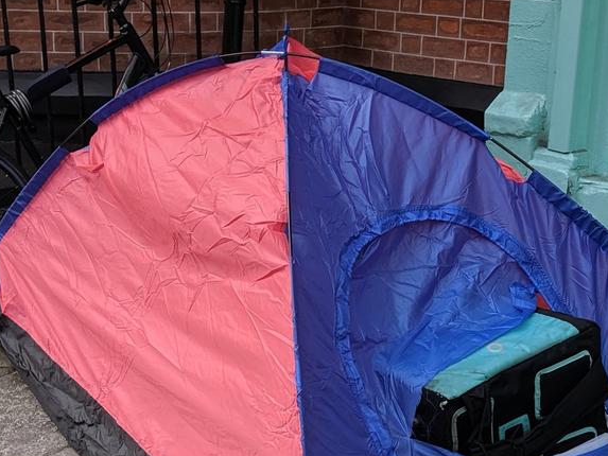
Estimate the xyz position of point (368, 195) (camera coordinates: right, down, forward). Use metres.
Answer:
(0.18, -0.09, 3.12)

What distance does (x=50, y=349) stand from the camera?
154 inches

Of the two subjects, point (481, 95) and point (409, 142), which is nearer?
point (409, 142)

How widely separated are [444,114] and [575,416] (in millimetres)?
975

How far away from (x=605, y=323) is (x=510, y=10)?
2.50 meters

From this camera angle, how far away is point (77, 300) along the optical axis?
3.75 m

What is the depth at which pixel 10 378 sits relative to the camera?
4237 mm

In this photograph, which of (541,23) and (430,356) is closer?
(430,356)

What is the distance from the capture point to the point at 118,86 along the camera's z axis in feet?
17.2

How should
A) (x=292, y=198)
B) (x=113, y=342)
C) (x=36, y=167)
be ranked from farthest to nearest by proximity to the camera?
(x=36, y=167) > (x=113, y=342) > (x=292, y=198)

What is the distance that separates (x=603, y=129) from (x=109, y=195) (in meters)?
2.68

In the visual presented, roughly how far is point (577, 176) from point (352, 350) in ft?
9.21

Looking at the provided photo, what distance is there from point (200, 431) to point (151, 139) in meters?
1.03

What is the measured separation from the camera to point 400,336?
3047 mm

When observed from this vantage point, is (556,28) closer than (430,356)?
No

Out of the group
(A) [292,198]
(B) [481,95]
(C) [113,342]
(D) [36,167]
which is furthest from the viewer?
(B) [481,95]

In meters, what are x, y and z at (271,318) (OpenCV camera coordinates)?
(-0.09, 0.24, 2.88)

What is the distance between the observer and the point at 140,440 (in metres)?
3.30

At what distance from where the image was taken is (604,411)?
3.21 m

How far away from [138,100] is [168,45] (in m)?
1.72

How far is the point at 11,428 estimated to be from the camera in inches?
151

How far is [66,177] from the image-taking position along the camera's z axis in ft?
12.9

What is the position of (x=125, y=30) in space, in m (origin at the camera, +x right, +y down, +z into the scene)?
(-0.75, -0.83, 4.65)
